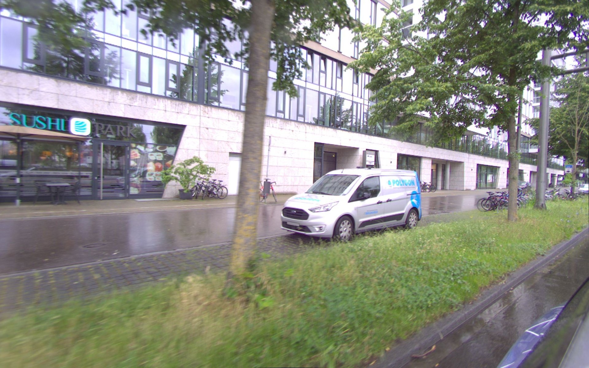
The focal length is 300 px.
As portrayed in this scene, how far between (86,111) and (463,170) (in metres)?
41.1

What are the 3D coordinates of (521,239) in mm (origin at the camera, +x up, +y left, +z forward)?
(-1207, -4881, 6453)

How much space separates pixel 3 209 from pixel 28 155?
118 inches

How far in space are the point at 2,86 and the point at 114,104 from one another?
145 inches

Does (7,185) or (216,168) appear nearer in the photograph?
(7,185)

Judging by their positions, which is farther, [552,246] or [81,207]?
[81,207]

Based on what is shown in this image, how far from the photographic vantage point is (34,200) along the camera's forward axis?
1222 cm

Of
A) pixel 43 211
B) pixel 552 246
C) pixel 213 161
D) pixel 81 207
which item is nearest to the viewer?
pixel 552 246

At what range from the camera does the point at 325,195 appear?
24.3 ft

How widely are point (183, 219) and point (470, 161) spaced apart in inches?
1540

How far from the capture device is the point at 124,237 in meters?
7.07

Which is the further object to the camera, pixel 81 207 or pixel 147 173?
pixel 147 173

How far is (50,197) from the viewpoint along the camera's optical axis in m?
12.3

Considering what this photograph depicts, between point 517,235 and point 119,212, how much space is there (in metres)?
11.6

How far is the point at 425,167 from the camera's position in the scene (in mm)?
33134

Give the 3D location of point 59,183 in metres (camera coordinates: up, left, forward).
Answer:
(-0.14, 9.65, 12.70)

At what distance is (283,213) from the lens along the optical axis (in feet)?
24.9

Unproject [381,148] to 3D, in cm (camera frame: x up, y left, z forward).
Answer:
(271, -816, 2724)

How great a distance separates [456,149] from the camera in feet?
122

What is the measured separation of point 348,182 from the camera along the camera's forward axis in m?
9.18

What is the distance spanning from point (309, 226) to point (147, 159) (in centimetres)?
1115

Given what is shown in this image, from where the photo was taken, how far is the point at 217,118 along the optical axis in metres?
17.0

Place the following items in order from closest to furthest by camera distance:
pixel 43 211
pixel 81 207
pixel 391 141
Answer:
pixel 43 211 → pixel 81 207 → pixel 391 141
